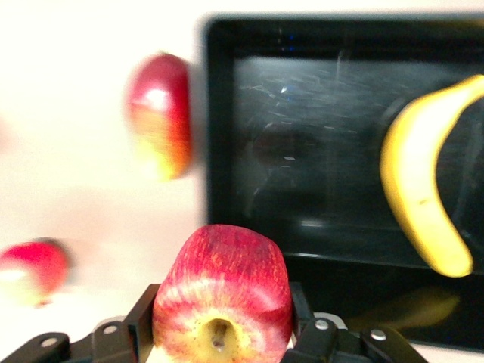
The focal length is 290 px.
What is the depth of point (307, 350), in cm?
9.1
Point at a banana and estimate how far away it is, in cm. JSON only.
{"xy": [419, 131], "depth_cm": 24.1}
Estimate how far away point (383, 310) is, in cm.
26.6
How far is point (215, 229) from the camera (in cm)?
15.7
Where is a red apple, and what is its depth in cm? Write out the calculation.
Position in the image: (34, 266)
Edge pixels: (34, 240), (34, 304)
Apparent size = 304 - 240 = 64 px
Physical size ~ 7.6 cm
Depth = focal length * physical size / apparent size = 290 * 7.6 / 64 = 34.4 cm
